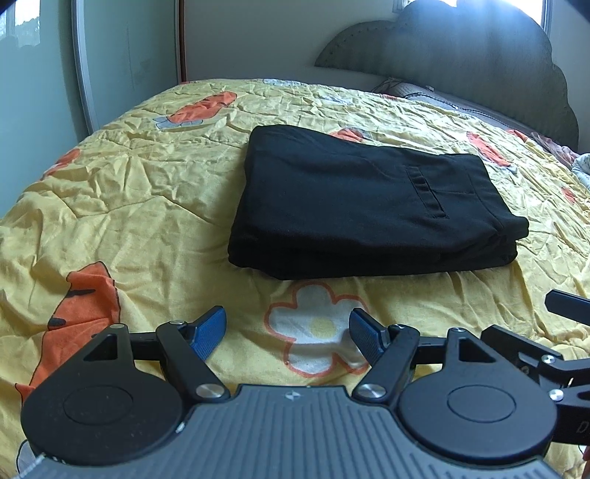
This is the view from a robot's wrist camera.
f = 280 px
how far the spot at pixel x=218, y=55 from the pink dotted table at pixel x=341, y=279 not in the image
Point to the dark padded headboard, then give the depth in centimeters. x=461, y=63, 106.4 centimetres
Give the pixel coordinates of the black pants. x=361, y=206
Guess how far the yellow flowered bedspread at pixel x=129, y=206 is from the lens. approx. 23.1 centimetres
